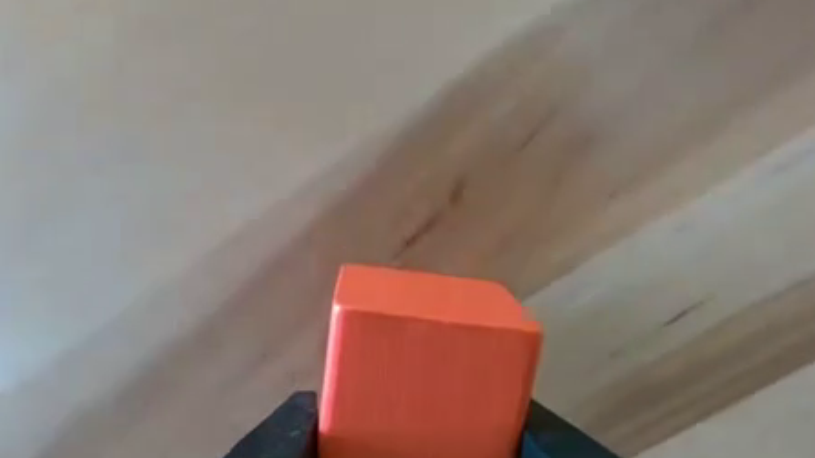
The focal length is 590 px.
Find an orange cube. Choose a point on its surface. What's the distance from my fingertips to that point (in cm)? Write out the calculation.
Where the fingertips would meet: pixel (405, 422), depth ≈ 11.0 cm
Orange cube: pixel (433, 351), depth ≈ 8.3 cm
Forward = object depth - fingertip depth = 8.3 - 11.0 = -2.7 cm
Right of the fingertips ≈ 0.1 cm
Down from the fingertips ≈ -1.5 cm
Straight-line distance = √(forward² + right² + down²) = √((-2.7)² + 0.1² + (-1.5)²) = 3.1 cm
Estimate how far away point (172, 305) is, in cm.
12.4
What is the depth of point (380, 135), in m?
0.113
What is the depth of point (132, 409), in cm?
13.1
